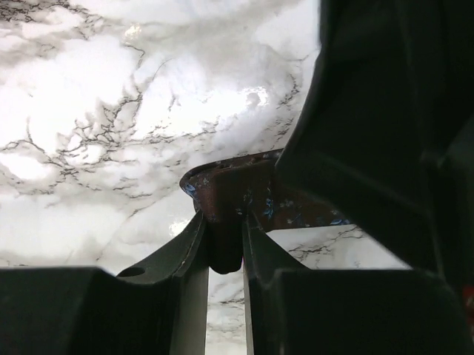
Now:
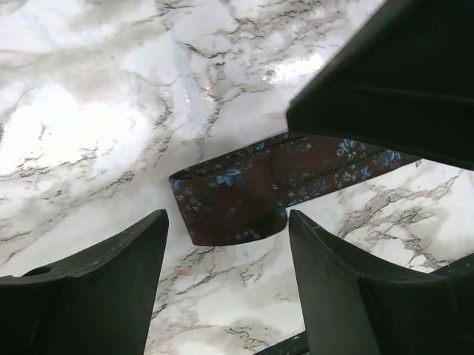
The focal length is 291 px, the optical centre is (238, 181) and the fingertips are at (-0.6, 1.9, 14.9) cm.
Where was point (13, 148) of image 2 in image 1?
[147, 115]
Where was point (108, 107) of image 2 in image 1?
[234, 82]
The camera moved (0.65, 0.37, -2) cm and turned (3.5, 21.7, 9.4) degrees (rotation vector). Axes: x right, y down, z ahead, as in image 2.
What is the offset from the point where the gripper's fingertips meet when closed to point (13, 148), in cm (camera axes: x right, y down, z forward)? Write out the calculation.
Same point in image 1: (147, 115)
Lens distortion: small, but the point shifts too little to triangulate reliably
Estimated depth ≈ 18.1 cm
Right of the camera ≈ -14.2 cm
Down from the camera ≈ -2.1 cm
Offset = (right, down, depth) - fingertips = (-14.2, -2.1, 18.1) - (-0.6, 1.9, 14.9) = (-13.6, -4.0, 3.2) cm
Between the fingers? no
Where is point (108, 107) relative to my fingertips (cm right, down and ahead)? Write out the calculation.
Same point in image 1: (234, 82)
Lens distortion: small
Corrected for the turn = (234, 82) rotated by (-3.5, -21.7, -9.4) degrees = (103, 105)
Shift in x = 103 - 108 = -5 px, too small to triangulate
Estimated depth ≈ 19.1 cm
Right of the camera = (x - centre x) · depth / focal length = (108 - 238) · 19.1 / 291 = -8.5 cm
Down from the camera = (y - centre y) · depth / focal length = (107 - 181) · 19.1 / 291 = -4.9 cm
Offset = (right, down, depth) - fingertips = (-8.5, -4.9, 19.1) - (-0.6, 1.9, 14.9) = (-7.9, -6.8, 4.2) cm
Between the fingers? no
